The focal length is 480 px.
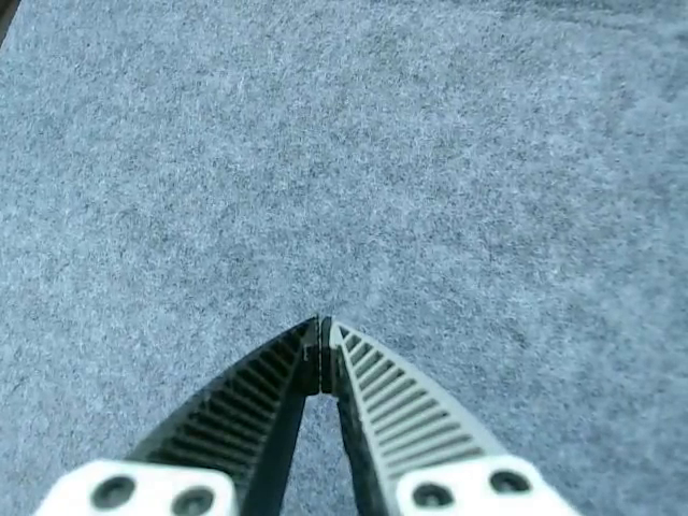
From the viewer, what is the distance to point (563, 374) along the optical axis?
147mm

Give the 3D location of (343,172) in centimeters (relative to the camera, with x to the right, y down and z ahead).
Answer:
(0.0, -3.4, 19.4)

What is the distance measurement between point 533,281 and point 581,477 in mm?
58

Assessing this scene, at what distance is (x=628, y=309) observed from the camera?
14.4 centimetres

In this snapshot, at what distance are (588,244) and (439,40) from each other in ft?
0.319

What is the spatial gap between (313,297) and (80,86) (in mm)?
198

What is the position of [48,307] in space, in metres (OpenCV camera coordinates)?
(-0.148, 0.025, 0.245)

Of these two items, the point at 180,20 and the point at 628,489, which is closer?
the point at 628,489

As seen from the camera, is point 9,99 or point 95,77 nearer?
point 95,77

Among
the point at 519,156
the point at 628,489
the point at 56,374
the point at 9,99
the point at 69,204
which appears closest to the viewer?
the point at 628,489

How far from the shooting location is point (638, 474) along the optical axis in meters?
0.133

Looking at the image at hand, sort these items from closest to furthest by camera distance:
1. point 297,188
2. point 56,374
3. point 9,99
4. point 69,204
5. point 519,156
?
point 519,156, point 297,188, point 56,374, point 69,204, point 9,99

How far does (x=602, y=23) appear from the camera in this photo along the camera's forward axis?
0.543 feet

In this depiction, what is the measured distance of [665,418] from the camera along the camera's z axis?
13.4 centimetres

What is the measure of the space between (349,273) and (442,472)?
0.367 feet

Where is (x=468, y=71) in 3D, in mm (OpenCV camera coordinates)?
(47, -70, 182)

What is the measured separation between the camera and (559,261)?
0.154 meters

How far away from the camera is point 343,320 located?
0.180 meters

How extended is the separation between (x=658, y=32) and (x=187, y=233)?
0.639ft

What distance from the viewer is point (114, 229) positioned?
239 millimetres

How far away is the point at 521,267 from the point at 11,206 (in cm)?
27.6

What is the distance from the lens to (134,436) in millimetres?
206

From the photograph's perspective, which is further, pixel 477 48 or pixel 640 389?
pixel 477 48
